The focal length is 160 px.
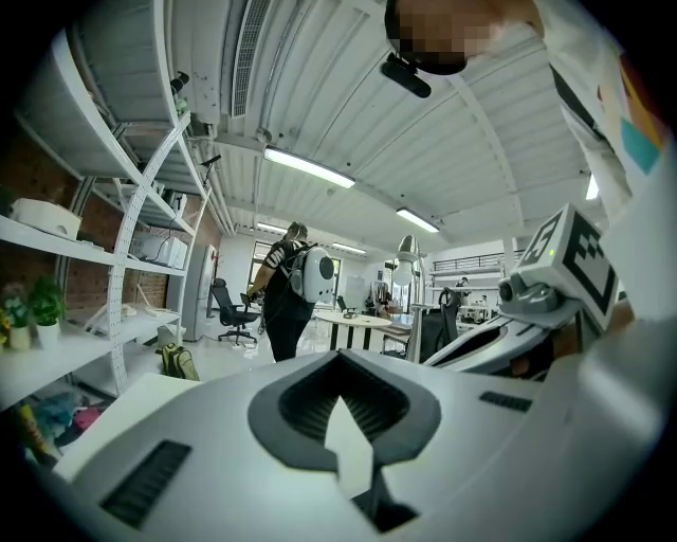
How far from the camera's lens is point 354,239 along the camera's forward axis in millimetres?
4523

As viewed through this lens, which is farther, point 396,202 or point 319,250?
point 396,202

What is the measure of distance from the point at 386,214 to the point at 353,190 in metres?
1.265

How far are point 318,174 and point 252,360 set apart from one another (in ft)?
8.623

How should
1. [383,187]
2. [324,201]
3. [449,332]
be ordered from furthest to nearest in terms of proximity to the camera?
1. [324,201]
2. [383,187]
3. [449,332]

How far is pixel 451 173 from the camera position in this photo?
184.4 centimetres

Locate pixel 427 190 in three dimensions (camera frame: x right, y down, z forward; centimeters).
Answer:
(154.4, -140.2, 234.5)

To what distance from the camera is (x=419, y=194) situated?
2.499 m

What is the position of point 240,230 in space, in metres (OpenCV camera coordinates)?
(-2.991, -1.275, 4.383)

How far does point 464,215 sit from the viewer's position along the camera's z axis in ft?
9.004

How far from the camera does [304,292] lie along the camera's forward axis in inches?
46.02

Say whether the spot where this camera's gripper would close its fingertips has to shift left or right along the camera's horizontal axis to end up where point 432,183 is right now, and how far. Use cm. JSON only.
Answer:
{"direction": "right", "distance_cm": 152.3}

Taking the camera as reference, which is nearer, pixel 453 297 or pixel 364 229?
pixel 453 297

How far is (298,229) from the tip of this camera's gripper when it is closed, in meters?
1.438

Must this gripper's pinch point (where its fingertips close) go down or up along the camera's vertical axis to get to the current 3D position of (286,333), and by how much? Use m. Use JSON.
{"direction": "down", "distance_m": 0.456}

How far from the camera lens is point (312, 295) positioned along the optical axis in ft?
3.789

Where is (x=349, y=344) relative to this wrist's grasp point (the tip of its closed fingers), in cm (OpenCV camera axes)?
(16.3, 101.0, 208.0)

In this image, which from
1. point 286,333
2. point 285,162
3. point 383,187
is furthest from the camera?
point 383,187

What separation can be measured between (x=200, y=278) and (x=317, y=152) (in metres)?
2.498

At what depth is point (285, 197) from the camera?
3.086 m

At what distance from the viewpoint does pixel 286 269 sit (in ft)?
3.975

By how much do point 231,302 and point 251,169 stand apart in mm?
2357

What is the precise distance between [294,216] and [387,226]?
2.383m

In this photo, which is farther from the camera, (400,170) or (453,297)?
(400,170)

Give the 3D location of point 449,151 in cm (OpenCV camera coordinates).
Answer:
(143.1, -154.3, 151.1)

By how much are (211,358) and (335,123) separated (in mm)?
3235

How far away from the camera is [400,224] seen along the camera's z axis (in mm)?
3737
